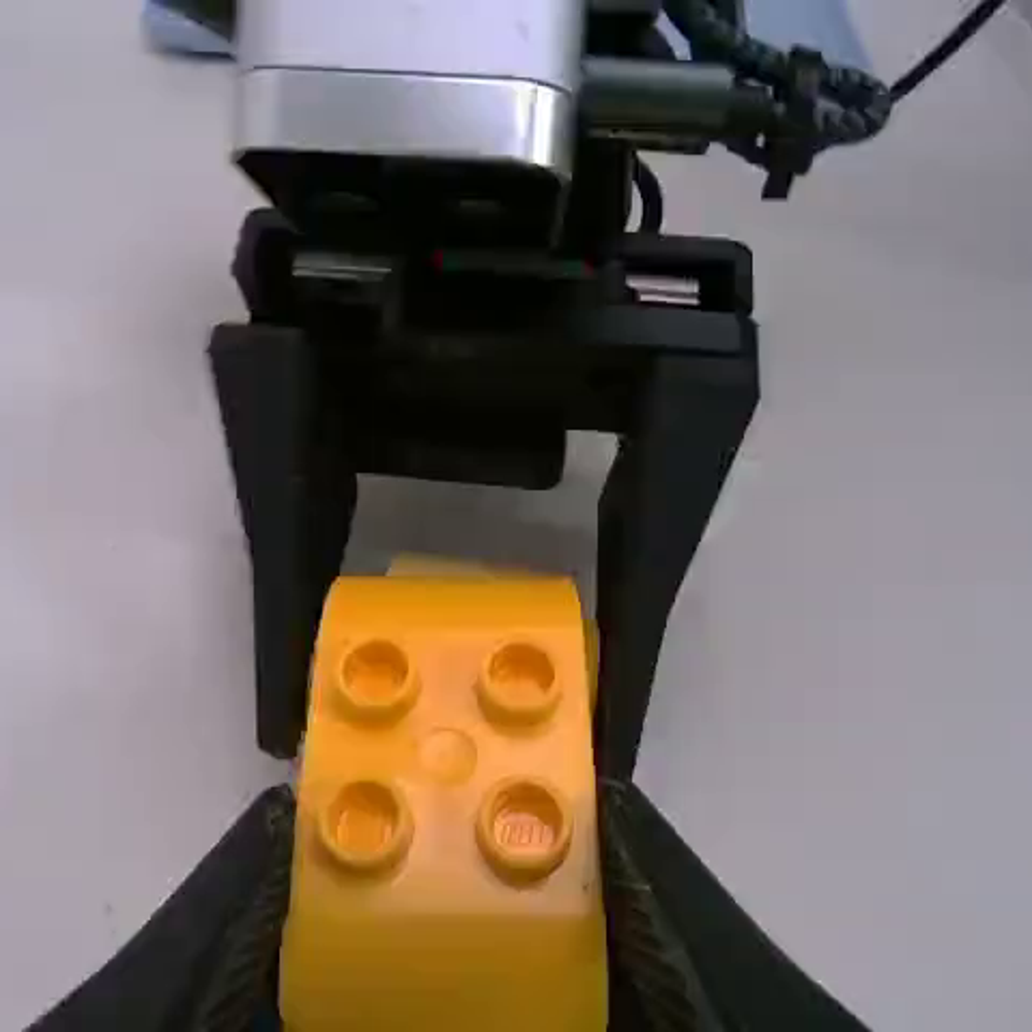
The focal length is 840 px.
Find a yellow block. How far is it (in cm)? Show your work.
Location: (448, 880)
Edge pixels: (299, 804), (594, 804)
Size in the image = 594 - 299 = 295 px
Actual size: about 3.1 cm
Distance from the camera = focal length * actual size / size in the image = 840 * 3.1 / 295 = 8.8 cm
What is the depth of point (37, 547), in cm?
21.6
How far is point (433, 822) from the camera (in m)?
0.086
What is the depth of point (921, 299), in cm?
31.0
